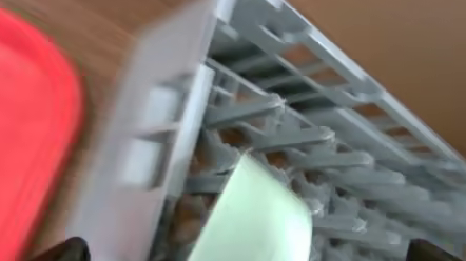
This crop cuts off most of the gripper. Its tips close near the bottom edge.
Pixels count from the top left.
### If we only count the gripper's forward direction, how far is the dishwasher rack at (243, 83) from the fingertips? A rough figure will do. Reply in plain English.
Approximately 22 cm.

